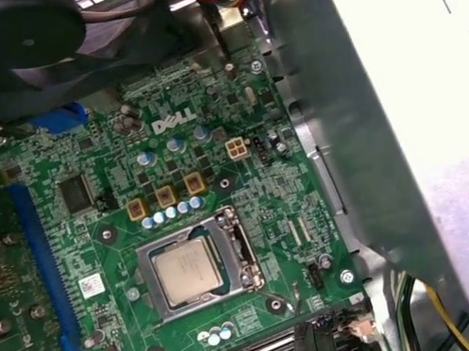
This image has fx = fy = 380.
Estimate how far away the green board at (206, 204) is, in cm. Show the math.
Real span ≈ 15.8 cm
Endpoints: (59, 265), (309, 163)
Apparent span = √((309 − 59)² + (265 − 163)²) = 270 px
Depth = focal length × real span ÷ apparent span = 380 × 15.8 ÷ 270 = 22.2 cm
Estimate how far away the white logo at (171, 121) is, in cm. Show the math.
Real span ≈ 2.5 cm
Endpoints: (153, 129), (192, 112)
Apparent span = √((192 − 153)² + (129 − 112)²) = 43 px
Depth = focal length × real span ÷ apparent span = 380 × 2.5 ÷ 43 = 22.1 cm
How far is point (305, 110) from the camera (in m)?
0.208
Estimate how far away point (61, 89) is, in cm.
16.5
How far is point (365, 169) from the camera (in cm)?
11.8
